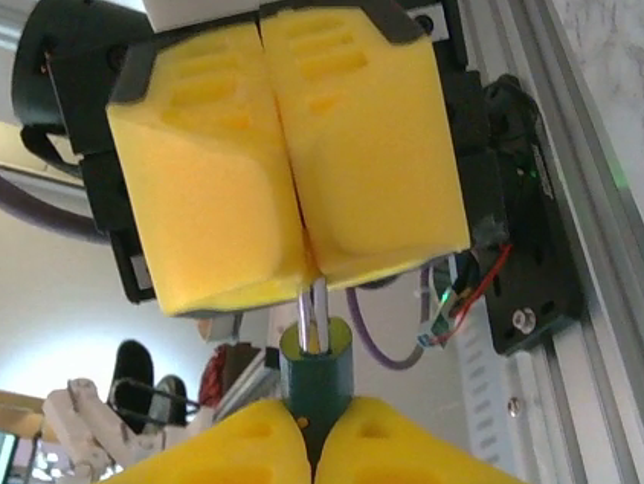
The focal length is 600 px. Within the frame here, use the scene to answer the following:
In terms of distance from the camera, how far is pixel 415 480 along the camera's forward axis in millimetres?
73

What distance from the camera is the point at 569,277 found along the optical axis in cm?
33.2

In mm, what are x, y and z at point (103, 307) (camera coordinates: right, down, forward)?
(-1144, 340, 3135)

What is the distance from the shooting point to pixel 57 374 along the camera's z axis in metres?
2.992

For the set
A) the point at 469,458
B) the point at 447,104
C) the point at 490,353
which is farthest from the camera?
the point at 490,353

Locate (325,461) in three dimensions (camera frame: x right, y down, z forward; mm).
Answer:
(0, 26, 73)

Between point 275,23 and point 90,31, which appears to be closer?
point 275,23

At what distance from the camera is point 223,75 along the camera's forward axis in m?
0.094

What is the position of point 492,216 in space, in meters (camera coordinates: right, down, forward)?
(0.042, -0.007, 0.149)

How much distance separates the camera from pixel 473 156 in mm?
146

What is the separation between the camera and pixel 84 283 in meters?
3.145

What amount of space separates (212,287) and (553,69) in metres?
0.377

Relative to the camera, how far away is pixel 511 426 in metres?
0.357

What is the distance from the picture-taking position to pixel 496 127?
429 millimetres

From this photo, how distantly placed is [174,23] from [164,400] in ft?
5.553

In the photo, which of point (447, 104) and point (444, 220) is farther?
point (447, 104)

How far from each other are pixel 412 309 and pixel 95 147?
1.311 ft

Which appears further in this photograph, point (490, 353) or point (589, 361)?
point (490, 353)

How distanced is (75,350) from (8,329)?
34.0 cm

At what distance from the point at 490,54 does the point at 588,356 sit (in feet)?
0.873

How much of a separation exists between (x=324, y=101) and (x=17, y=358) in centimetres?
329.6

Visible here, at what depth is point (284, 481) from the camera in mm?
69

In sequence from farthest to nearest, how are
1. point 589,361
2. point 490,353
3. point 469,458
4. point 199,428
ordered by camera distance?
1. point 199,428
2. point 490,353
3. point 589,361
4. point 469,458
